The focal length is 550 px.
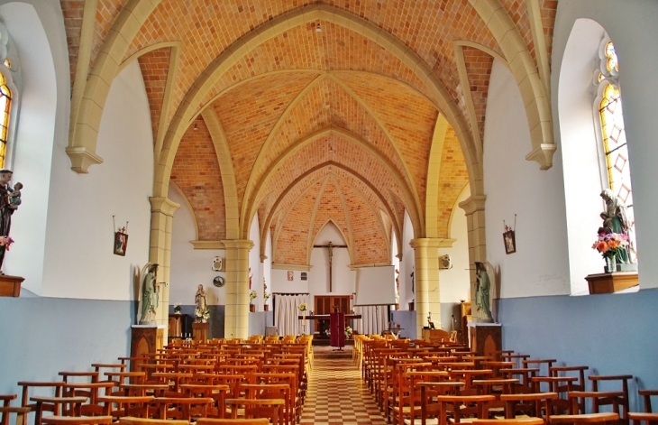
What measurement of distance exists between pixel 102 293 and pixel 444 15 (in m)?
7.03

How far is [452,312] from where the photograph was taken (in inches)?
624

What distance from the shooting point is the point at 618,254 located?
590 cm

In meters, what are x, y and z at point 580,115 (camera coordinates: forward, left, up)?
(7.25, -3.29, 1.27)

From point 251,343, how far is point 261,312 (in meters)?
9.55

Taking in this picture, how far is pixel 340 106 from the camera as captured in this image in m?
15.0

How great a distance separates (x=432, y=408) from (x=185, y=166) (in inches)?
447

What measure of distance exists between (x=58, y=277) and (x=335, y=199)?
17.6 meters

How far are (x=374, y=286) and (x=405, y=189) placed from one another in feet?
23.7

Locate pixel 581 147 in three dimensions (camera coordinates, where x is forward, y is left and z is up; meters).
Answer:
(7.15, -3.26, 0.84)

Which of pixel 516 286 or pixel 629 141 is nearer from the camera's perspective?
pixel 629 141

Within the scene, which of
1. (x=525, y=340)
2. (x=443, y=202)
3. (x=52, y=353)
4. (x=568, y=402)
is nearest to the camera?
(x=568, y=402)

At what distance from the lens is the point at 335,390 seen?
998 cm

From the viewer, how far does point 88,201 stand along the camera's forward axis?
7.83 metres

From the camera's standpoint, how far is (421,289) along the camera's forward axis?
15.5 m

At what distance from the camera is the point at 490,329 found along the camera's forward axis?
30.9 feet

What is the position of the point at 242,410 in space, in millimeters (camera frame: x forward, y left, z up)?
(7625, 1183, -2712)

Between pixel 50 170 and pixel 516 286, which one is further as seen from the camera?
pixel 516 286

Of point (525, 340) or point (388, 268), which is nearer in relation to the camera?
point (525, 340)

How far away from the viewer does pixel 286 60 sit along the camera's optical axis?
40.2 ft

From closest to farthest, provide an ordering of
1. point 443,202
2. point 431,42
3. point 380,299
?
point 431,42
point 443,202
point 380,299

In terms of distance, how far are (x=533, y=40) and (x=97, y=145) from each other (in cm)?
628

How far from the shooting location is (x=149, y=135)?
10.2m
